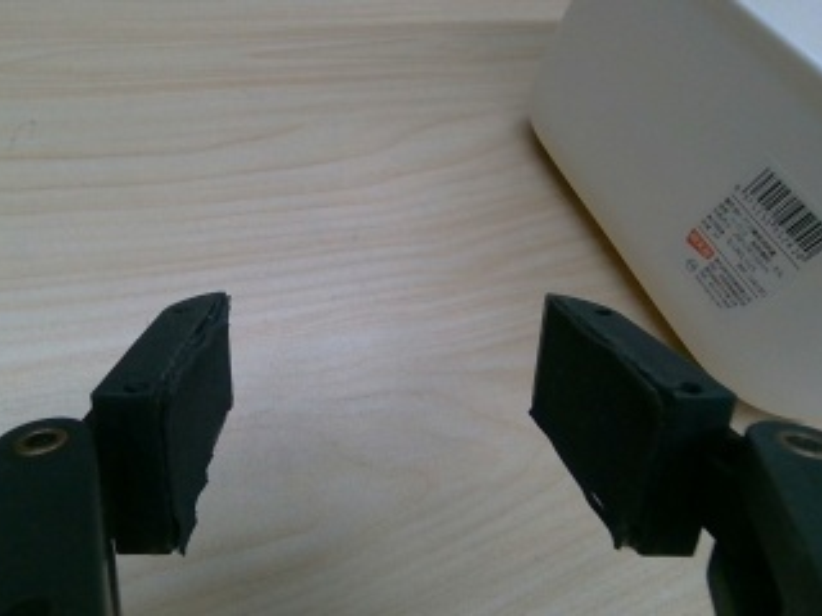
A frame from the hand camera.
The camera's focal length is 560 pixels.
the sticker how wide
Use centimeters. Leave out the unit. 3.5
